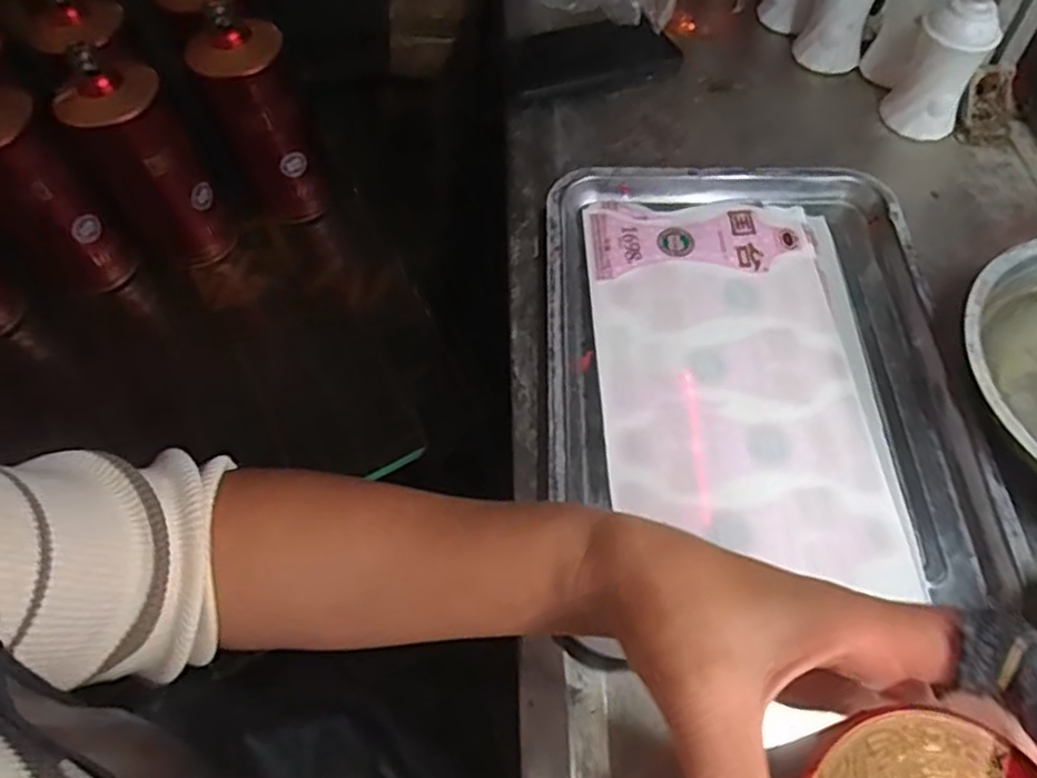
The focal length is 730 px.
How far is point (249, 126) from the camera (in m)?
0.638
